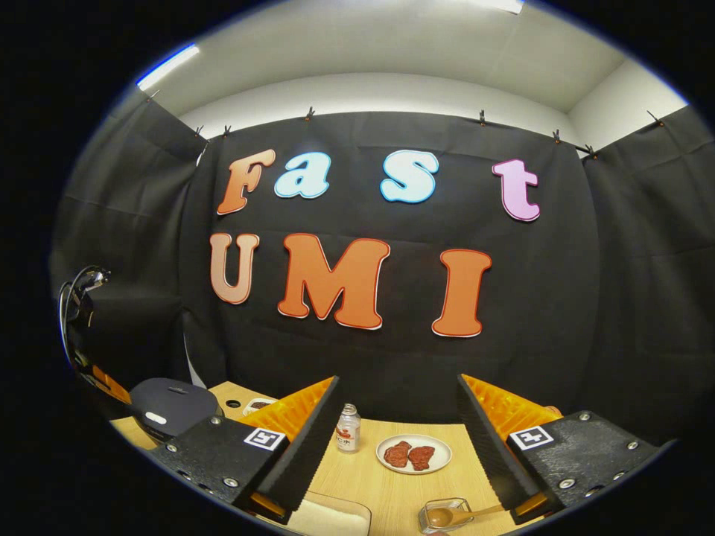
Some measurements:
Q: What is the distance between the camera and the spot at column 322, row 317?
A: roughly 29.8 inches
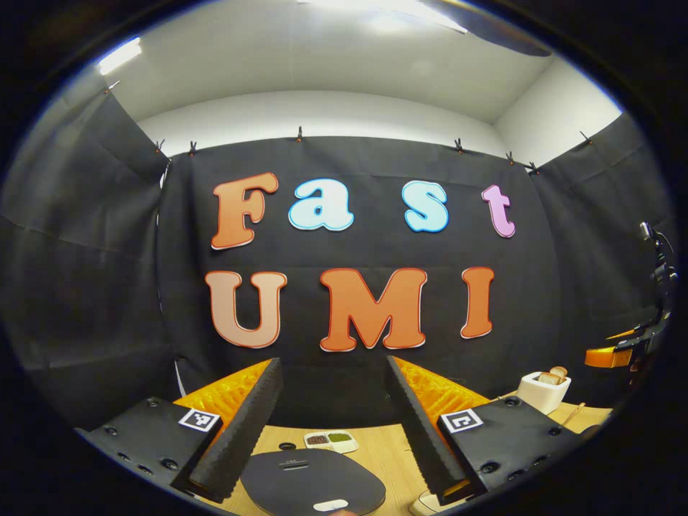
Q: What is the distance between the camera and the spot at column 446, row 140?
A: roughly 51.7 inches
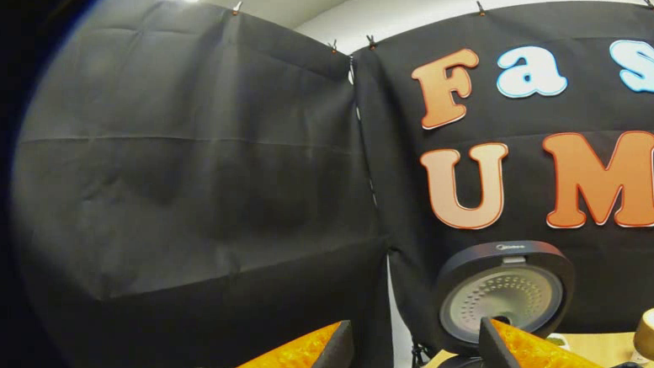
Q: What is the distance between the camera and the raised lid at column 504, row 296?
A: roughly 12.7 inches
